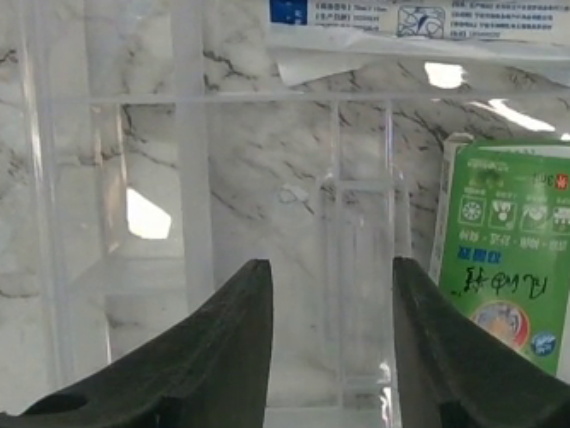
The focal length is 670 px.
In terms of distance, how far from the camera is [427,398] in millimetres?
73

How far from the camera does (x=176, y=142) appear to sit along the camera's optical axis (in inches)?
7.22

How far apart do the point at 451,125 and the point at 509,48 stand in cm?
3.0

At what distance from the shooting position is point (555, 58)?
0.151 metres

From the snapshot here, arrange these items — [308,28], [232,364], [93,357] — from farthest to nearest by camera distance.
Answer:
[93,357]
[308,28]
[232,364]

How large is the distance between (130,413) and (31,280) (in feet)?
0.443

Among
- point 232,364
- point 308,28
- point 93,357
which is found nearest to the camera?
point 232,364

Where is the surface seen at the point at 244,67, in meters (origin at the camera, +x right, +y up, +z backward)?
(-0.010, 0.039, -0.178)

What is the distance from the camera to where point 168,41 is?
0.178m

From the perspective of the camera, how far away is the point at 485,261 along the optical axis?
160 millimetres

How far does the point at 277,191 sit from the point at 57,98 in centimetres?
6.3

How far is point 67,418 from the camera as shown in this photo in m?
0.069

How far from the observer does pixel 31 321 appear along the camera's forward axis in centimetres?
19.7

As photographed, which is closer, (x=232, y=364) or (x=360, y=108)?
(x=232, y=364)

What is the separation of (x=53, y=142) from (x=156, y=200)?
0.031 metres

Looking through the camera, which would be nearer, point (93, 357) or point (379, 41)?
point (379, 41)

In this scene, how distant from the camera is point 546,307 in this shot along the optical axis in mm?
161

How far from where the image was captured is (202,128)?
0.598ft

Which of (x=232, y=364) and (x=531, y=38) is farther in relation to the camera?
(x=531, y=38)

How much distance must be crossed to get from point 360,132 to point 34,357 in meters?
0.112

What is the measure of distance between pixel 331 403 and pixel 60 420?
0.137m

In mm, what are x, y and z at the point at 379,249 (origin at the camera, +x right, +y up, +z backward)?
(26, -10, -185)

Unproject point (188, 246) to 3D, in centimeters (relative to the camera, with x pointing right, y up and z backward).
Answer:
(-2.6, -0.9, -18.9)
